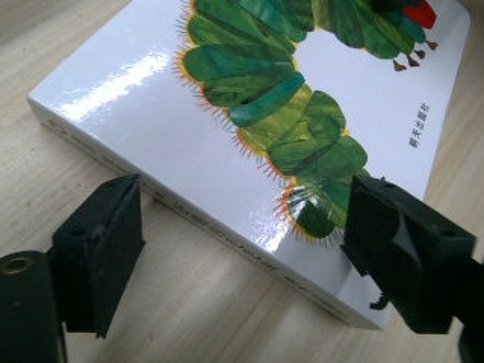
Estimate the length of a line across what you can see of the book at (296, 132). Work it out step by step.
Physical size: about 13.8 cm
Opposite edges: (60, 63), (429, 171)
Apparent size = sqrt((429 - 60)^2 + (171 - 63)^2) = 384 px
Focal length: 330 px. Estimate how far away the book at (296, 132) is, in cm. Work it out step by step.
Depth = focal length * physical size / apparent size = 330 * 13.8 / 384 = 11.9 cm
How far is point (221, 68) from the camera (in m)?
0.116
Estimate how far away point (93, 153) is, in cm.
10.6
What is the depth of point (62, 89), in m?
0.099
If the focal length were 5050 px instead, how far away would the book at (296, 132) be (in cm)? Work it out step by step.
Depth = focal length * physical size / apparent size = 5050 * 13.8 / 384 = 181.5 cm
